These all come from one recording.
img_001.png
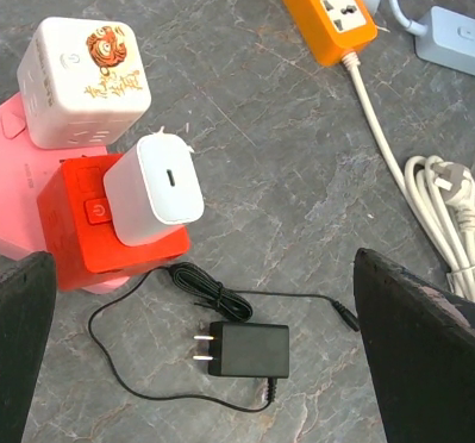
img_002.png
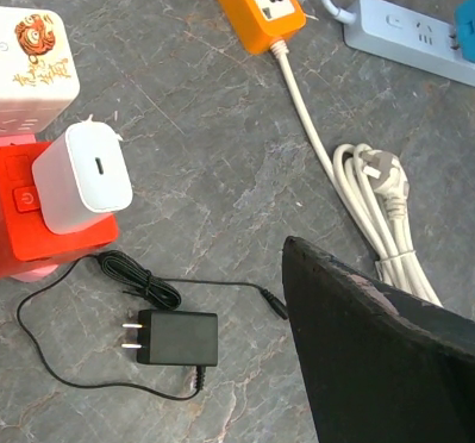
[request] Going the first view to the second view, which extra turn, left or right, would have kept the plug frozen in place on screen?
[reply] left
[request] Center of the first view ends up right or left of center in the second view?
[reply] left
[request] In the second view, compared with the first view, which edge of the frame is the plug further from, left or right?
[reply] right
